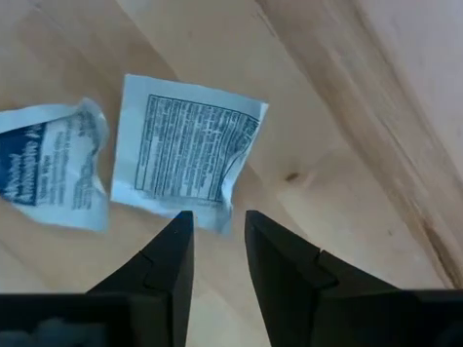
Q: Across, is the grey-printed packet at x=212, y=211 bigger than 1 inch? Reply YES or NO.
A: YES
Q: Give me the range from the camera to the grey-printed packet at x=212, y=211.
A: ~4.6 inches
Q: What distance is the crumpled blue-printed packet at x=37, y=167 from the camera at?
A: ~4.1 inches
